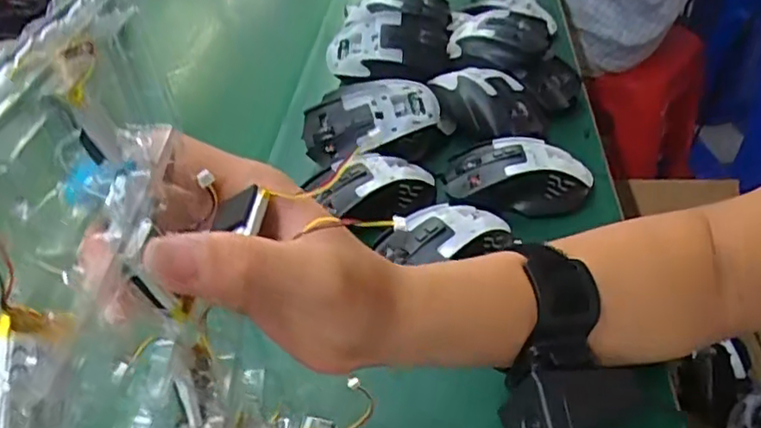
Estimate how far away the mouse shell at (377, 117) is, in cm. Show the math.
Edges: (301, 136), (454, 126)
Actual size: about 12.9 cm
Size in the image = sqrt((454 - 301)^2 + (136 - 126)^2) = 153 px
Focal length: about 620 px
Depth = focal length * actual size / size in the image = 620 * 12.9 / 153 = 52.3 cm
